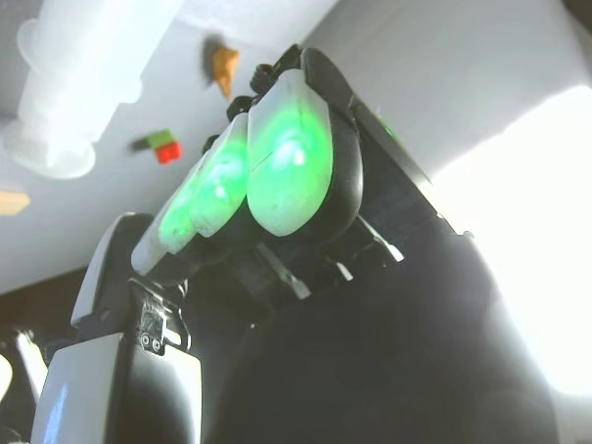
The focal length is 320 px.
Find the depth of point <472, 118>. The camera is 0.486 m from point <472, 118>.
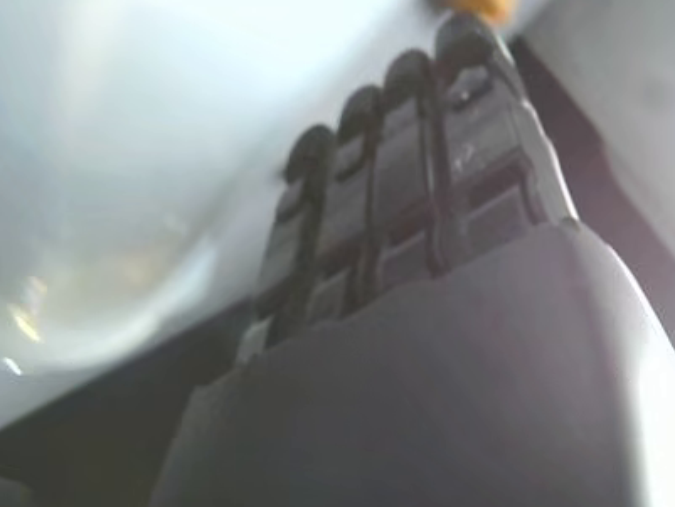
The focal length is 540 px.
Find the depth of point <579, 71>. The camera is 0.437 m from point <579, 71>.
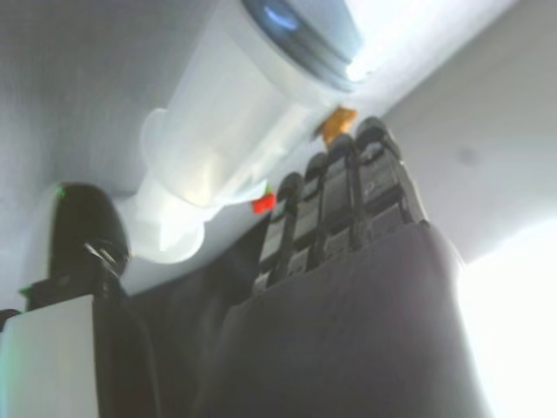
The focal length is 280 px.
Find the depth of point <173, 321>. The camera is 0.597 m from point <173, 321>.
